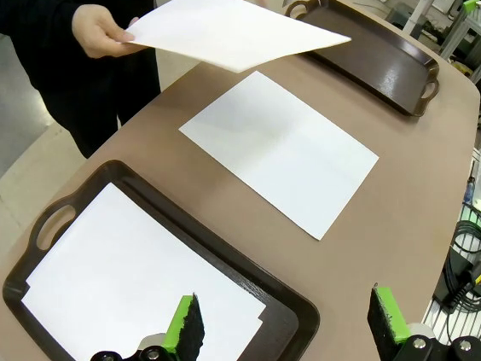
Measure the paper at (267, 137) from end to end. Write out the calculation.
Real size: about 29.4 cm
Endpoints: (217, 100), (349, 199)
Size in pixels = sqrt((349 - 217)^2 + (199 - 100)^2) = 165 px
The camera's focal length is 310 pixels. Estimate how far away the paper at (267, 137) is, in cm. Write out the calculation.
Depth = focal length * real size / size in pixels = 310 * 29.4 / 165 = 55.2 cm
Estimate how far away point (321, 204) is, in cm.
48.9
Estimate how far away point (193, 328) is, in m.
0.119
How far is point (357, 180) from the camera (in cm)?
52.1
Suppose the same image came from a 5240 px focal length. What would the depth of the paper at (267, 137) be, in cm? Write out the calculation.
Depth = focal length * real size / size in pixels = 5240 * 29.4 / 165 = 933.7 cm
